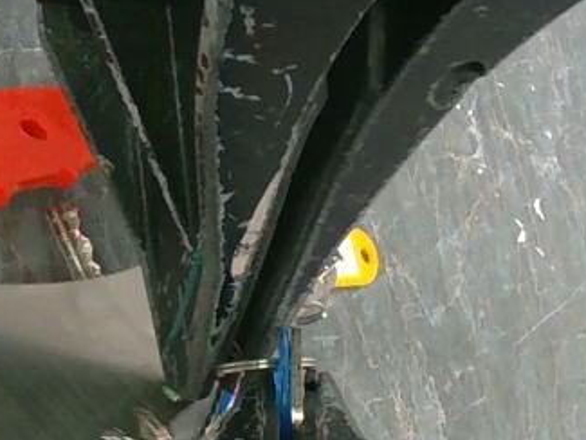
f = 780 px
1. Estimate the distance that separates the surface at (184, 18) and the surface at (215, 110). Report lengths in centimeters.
Close to 3.2 cm.
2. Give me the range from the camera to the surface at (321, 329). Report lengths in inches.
Close to 10.6 in.
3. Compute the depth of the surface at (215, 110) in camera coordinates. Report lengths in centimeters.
The depth is 10.1 cm.
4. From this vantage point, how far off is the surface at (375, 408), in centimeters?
About 28.2 cm from the camera.
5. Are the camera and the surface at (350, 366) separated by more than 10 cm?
yes
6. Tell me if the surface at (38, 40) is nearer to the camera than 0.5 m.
yes
